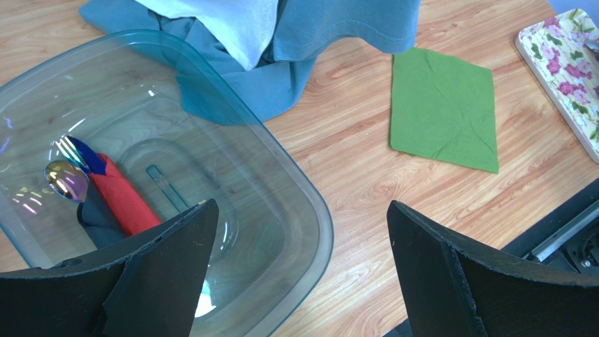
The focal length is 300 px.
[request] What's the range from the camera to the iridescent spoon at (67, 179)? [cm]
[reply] approx. 34.1 cm
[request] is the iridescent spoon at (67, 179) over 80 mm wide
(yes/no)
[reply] no
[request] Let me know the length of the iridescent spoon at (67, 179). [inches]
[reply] approx. 2.1 in
